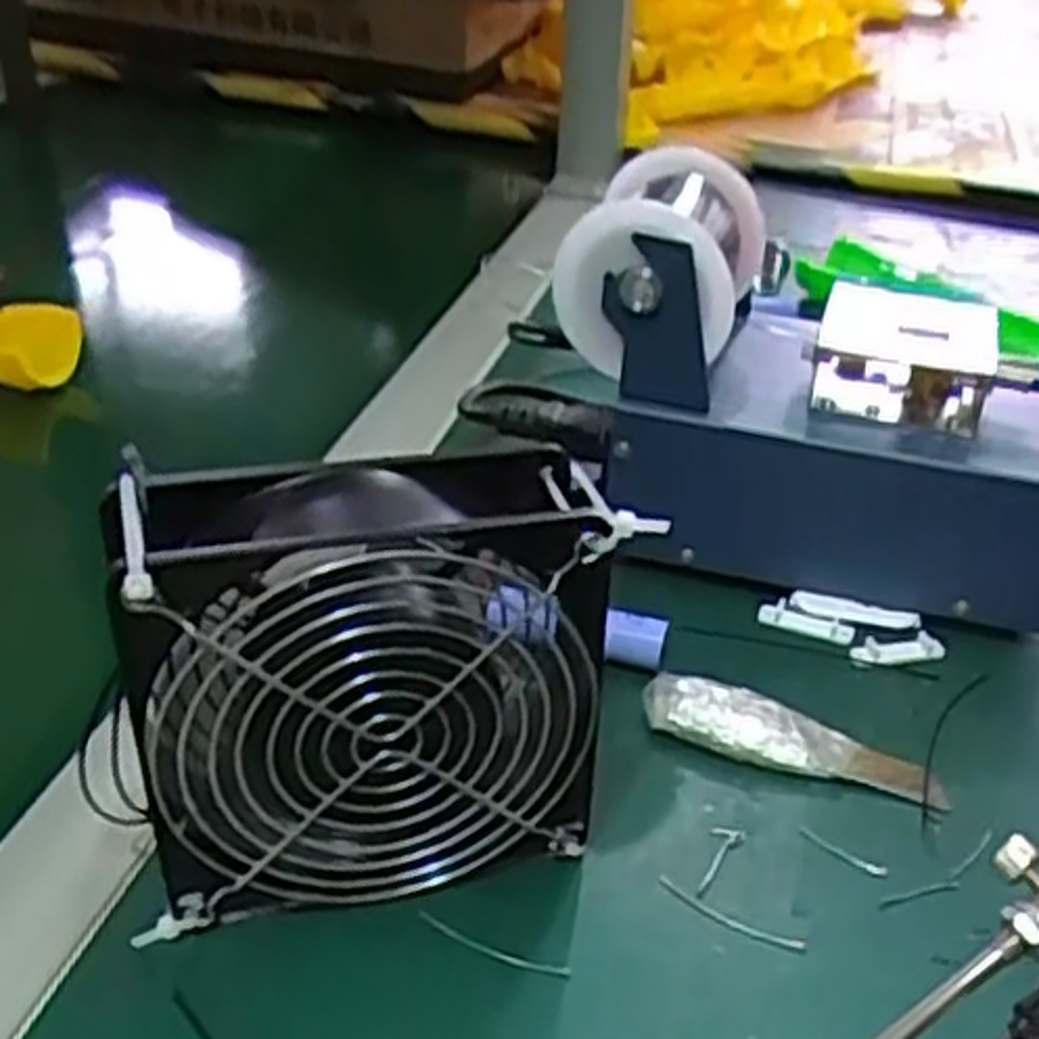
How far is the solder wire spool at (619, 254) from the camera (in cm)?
49.1
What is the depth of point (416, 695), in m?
0.325
